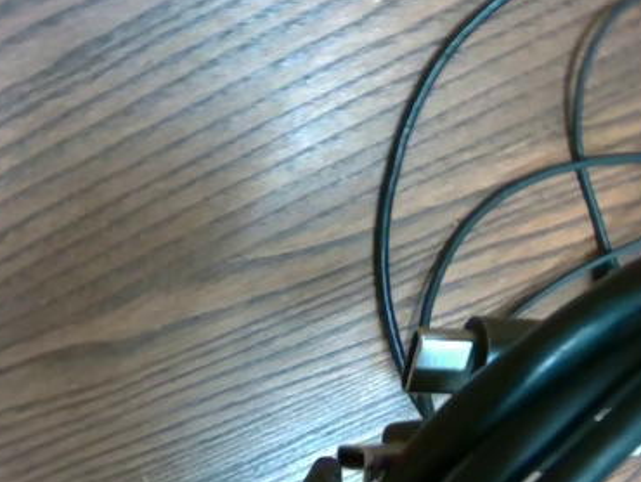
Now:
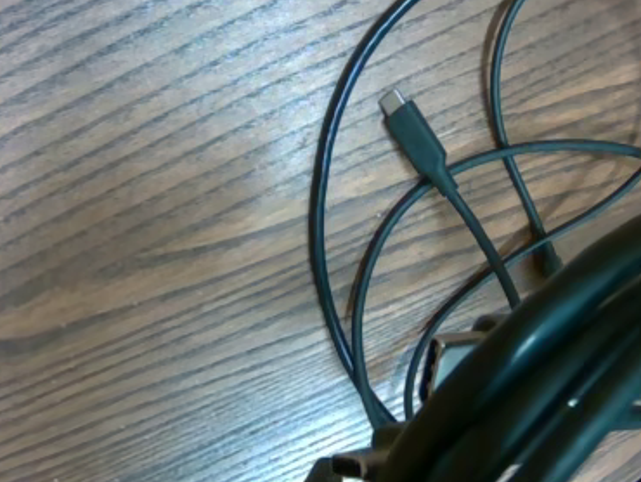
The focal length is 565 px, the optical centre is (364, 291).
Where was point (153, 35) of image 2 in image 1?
[250, 52]
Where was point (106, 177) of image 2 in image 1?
[203, 186]
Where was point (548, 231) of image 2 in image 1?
[613, 241]
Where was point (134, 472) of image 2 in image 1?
[217, 470]
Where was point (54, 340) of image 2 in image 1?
[149, 342]
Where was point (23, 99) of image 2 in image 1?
[129, 111]
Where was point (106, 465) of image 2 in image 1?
[192, 463]
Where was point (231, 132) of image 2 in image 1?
[319, 143]
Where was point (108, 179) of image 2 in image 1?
[205, 188]
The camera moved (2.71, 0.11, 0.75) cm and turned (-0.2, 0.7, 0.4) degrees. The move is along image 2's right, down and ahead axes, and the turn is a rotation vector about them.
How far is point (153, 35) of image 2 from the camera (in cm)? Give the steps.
Match in image 1: (250, 52)
Lens distortion: small
Without the rotation = (250, 52) rotated by (0.2, -0.7, -0.4) degrees = (241, 50)
Shift in x = 241 − 153 = 88 px
Pixels from centre = 241 − 364 = -123 px
Depth = (focal length × move right − pixels from centre × move ahead) / shift = (565 × 2.71 − (-123) × 0.75) / 88 = (1531.15 − (-92.25)) / 88 = 1623.4 / 88 = 18.4 cm
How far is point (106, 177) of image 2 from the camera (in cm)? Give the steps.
Match in image 1: (203, 186)
Lens distortion: small
Without the rotation = (203, 186) rotated by (0.2, -0.7, -0.4) degrees = (195, 185)
Shift in x = 195 − 106 = 89 px
Pixels from centre = 195 − 364 = -169 px
Depth = (focal length × move right − pixels from centre × move ahead) / shift = (565 × 2.71 − (-169) × 0.75) / 89 = (1531.15 − (-126.75)) / 89 = 1657.9 / 89 = 18.6 cm
